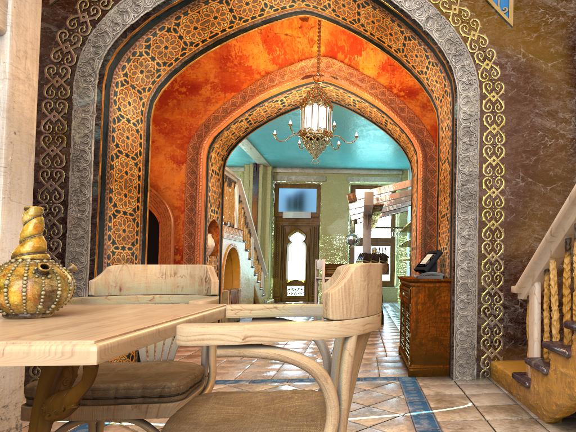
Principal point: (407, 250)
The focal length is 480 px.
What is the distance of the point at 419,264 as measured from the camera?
579cm

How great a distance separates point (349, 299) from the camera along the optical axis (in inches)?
54.4

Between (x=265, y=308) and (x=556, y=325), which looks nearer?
(x=265, y=308)

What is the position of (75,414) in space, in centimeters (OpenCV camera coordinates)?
(-133, 67, 196)

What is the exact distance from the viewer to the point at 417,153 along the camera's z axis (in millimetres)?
8361

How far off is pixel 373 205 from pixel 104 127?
4952 mm

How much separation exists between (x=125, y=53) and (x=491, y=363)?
5029mm

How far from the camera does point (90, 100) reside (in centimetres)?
469

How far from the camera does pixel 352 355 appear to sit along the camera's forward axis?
140cm

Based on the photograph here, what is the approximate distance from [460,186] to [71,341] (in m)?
4.28

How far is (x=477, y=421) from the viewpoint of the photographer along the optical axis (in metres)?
3.60

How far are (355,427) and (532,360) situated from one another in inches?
57.5

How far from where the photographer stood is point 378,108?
8.39 metres

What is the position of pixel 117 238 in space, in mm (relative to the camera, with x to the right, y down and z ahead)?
(-3080, -130, 5152)

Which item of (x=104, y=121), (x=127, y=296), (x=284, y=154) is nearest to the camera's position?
(x=127, y=296)

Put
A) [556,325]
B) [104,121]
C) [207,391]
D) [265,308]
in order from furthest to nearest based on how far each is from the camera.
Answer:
1. [104,121]
2. [556,325]
3. [207,391]
4. [265,308]

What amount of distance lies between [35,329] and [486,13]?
5.17m

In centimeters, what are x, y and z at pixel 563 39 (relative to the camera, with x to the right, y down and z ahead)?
(172, -232, 525)

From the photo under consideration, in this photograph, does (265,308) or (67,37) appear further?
(67,37)

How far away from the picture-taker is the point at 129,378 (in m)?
2.11

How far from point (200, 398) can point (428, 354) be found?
3520 mm

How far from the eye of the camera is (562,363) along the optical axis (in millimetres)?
3281
